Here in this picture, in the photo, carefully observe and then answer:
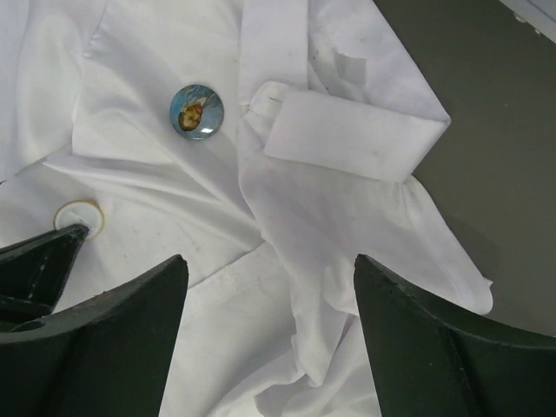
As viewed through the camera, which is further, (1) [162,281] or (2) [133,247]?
(2) [133,247]

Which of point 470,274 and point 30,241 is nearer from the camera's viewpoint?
point 470,274

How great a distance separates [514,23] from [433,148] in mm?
85

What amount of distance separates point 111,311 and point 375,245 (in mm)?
196

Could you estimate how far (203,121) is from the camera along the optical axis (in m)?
0.270

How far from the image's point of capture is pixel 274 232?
0.766ft

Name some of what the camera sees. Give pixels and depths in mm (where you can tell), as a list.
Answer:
- folded cuff (347,135): 233 mm
- small pale ring (78,215)

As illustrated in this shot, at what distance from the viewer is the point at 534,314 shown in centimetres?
24.5

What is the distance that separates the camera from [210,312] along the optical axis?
12.38 inches

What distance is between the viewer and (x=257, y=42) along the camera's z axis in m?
0.239

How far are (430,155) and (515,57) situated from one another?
0.248 ft

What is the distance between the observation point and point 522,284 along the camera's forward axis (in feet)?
0.795

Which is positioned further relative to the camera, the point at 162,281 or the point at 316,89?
the point at 316,89

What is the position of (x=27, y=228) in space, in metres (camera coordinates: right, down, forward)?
(-0.279, 0.019, 0.375)

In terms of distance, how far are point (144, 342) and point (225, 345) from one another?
23.3 cm

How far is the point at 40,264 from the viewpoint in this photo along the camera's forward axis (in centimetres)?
30.4

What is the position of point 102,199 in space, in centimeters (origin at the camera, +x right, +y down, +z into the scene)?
(-17.3, -1.2, 33.3)

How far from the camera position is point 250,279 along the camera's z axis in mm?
299
